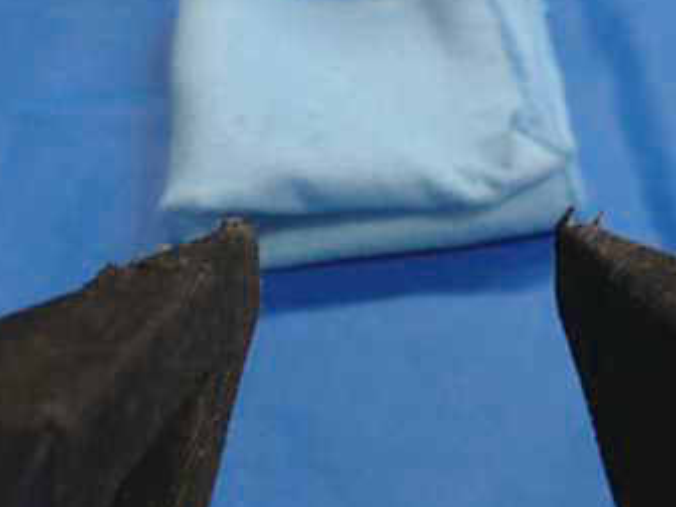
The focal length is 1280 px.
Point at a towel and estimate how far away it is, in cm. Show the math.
Position in the image: (367, 105)
Opposite edges: (172, 120), (563, 92)
Size in pixels = √((563 − 172)² + (120 − 92)²) = 392 px
True size ≈ 14.1 cm
Distance from the camera = focal length × true size / size in pixels = 1280 × 14.1 / 392 = 46.0 cm
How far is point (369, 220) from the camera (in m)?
0.413
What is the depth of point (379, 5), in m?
0.509
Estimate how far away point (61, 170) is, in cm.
47.0
